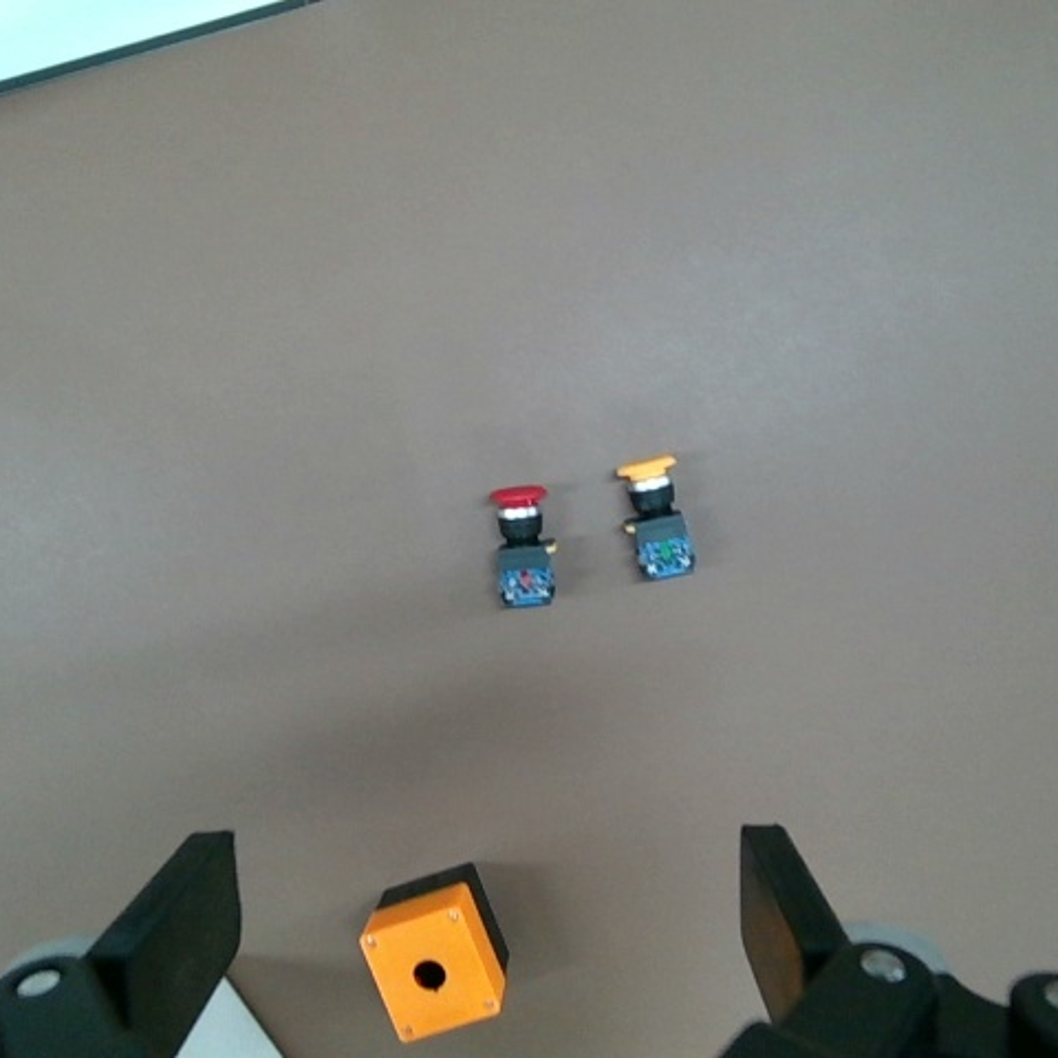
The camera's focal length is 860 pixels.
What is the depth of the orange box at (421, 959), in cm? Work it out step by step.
Physical span ≈ 8.8 cm
Edge pixels: (372, 977), (499, 932)
Span in the image = √((499 − 372)² + (977 − 932)²) = 135 px
Depth = focal length × physical span ÷ span in the image = 860 × 8.8 ÷ 135 = 56.1 cm
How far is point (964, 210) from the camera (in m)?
0.547
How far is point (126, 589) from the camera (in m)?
0.606
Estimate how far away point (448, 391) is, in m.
0.579
